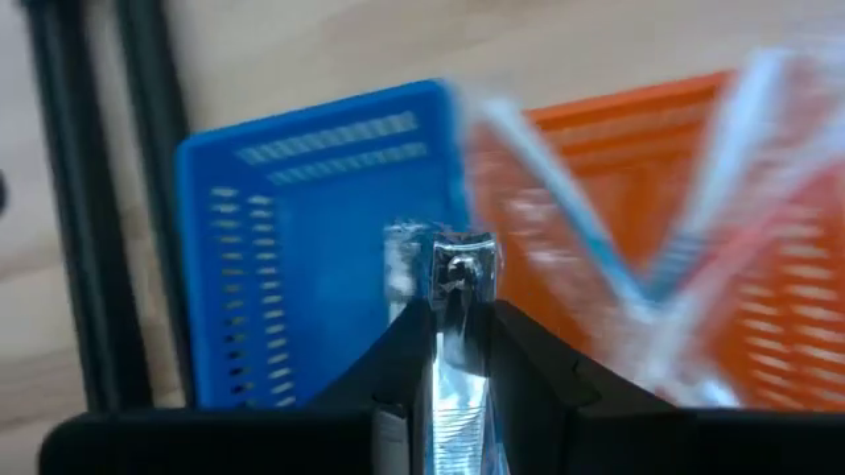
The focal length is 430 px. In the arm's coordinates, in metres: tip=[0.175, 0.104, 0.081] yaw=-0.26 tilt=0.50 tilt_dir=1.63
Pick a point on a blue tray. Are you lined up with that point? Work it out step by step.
Blue tray: pixel (312, 238)
Going straight down, the gripper lands at: (464, 316)
Gap right in the image ≈ -0.084 m
Gap up in the image ≈ 0.033 m
Image right, in the arm's axes = (cos(yaw), sin(yaw)) = (cos(-0.26), sin(-0.26)) = (0.966, -0.257)
Image up, in the arm's axes = (-sin(yaw), cos(yaw)) = (0.257, 0.966)
Move = gap right × image right + gap up × image up = -0.084 × (0.966, -0.257) + 0.033 × (0.257, 0.966) = (-0.073, 0.053) m
New position = tip + move = (0.175, 0.104) + (-0.073, 0.053) = (0.102, 0.157) m
Distance to move = √((-0.073)² + 0.053²) = 0.090 m
Lined up (within 0.02 m)? 0.090 ≥ 0.02, so no
